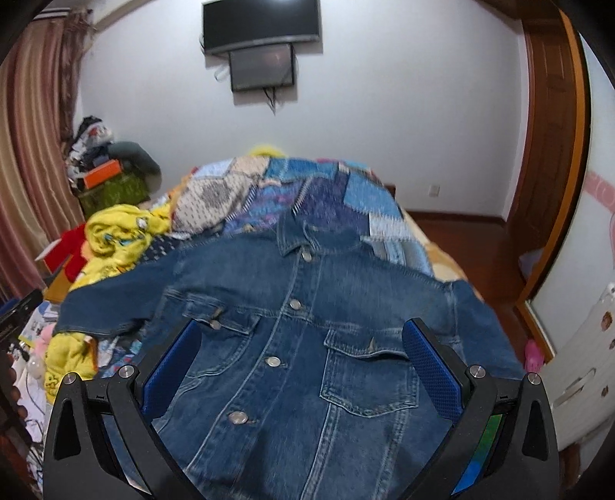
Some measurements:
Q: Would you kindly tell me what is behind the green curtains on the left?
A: The curtains are brownish-pink, not green.
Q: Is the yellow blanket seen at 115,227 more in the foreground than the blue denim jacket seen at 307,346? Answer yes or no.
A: No
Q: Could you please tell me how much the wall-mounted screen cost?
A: The photo can't show its price.
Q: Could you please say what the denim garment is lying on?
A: The bed with the patchwork cover.
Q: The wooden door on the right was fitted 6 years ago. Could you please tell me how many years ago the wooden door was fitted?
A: The wooden door was fitted 6 years ago.
